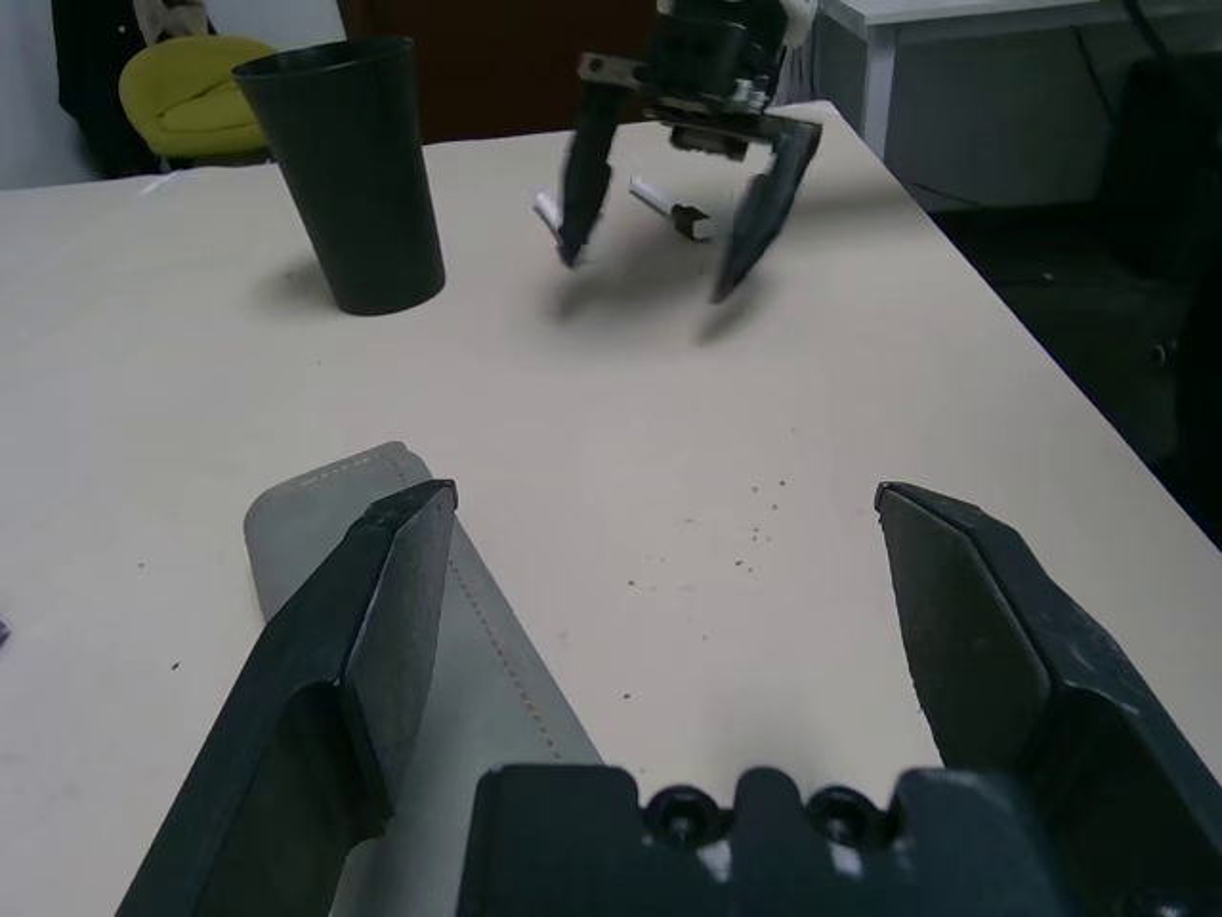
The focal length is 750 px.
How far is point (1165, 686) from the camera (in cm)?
17.2
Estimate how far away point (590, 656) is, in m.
0.199
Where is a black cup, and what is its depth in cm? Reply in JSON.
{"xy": [333, 106], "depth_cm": 31.9}
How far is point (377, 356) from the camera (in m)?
0.351
